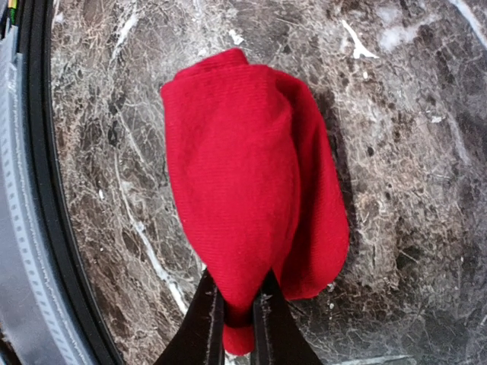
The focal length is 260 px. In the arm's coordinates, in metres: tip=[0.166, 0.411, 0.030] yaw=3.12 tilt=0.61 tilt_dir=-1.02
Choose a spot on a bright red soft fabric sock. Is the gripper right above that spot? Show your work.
Bright red soft fabric sock: pixel (253, 174)
Where the gripper would land: (257, 255)
Gap right in the picture ≈ 0.010 m
Gap up in the picture ≈ 0.034 m
Picture right, in the arm's axes = (cos(yaw), sin(yaw)) = (cos(3.12), sin(3.12)) = (-1.000, 0.022)
Picture up, in the arm's axes = (-sin(yaw), cos(yaw)) = (-0.022, -1.000)
Move = gap right × picture right + gap up × picture up = 0.010 × (-1.000, 0.022) + 0.034 × (-0.022, -1.000) = (-0.011, -0.034) m
Goal = tip + move = (0.166, 0.411) + (-0.011, -0.034) = (0.155, 0.377) m
Distance to move = √((-0.011)² + (-0.034)²) = 0.036 m
Lined up (within 0.02 m)? 0.036 ≥ 0.02, so no
